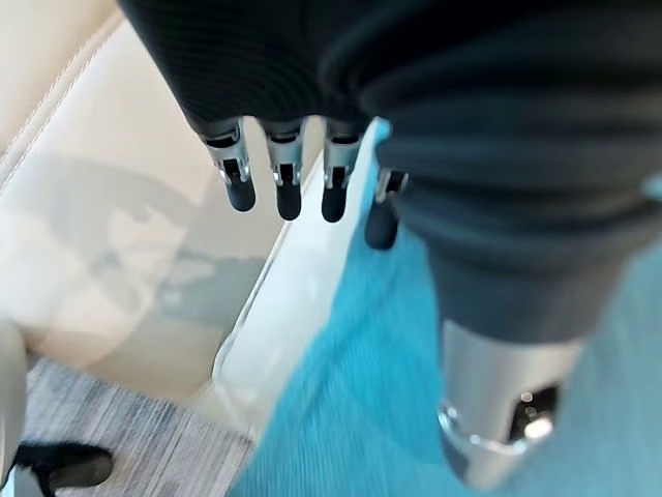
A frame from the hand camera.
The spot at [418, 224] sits 2.5 in from the camera.
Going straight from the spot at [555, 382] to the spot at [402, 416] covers 3.7 in.
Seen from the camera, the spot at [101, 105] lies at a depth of 8.0 in.
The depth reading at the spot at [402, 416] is 5.8 in.
